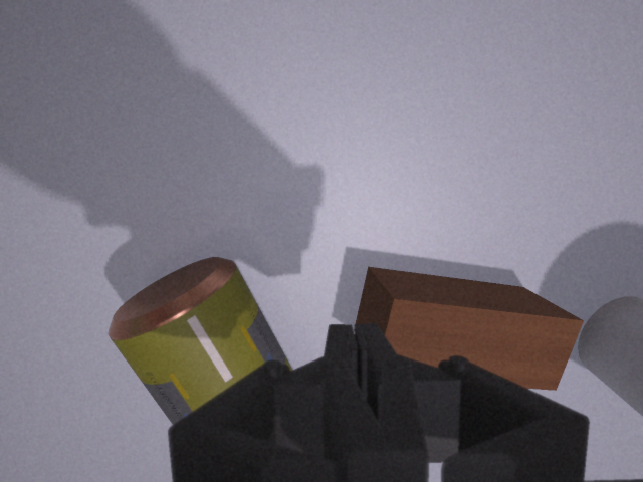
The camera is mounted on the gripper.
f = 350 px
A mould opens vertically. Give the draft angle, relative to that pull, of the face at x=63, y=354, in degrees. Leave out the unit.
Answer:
90
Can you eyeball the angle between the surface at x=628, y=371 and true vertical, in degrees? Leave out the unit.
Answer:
6
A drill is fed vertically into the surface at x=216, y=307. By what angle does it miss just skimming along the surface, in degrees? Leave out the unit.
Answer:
46
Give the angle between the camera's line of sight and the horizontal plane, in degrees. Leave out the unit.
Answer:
73
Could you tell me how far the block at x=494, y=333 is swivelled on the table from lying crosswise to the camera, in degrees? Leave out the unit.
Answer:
10
